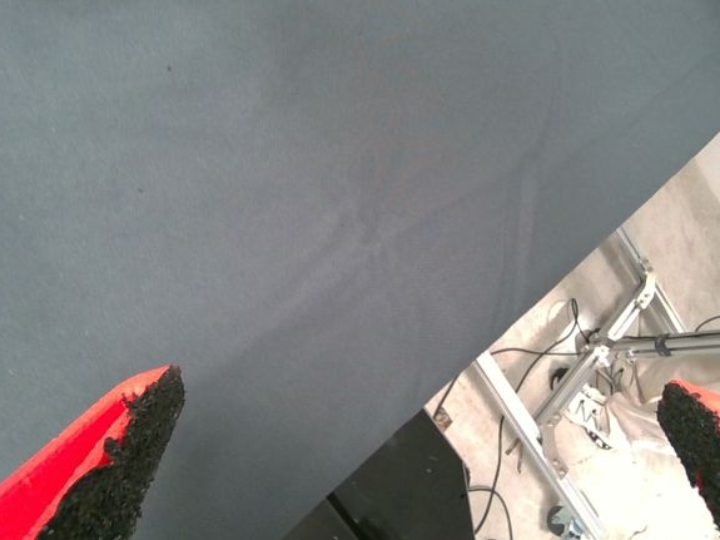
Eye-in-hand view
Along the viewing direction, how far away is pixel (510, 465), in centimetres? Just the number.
114.1
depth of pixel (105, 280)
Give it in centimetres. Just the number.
16.0
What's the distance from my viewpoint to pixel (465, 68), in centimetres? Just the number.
24.9
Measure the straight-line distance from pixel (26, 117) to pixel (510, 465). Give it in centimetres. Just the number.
120.2
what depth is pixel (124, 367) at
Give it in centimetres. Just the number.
15.7
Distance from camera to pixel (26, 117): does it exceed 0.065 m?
Yes
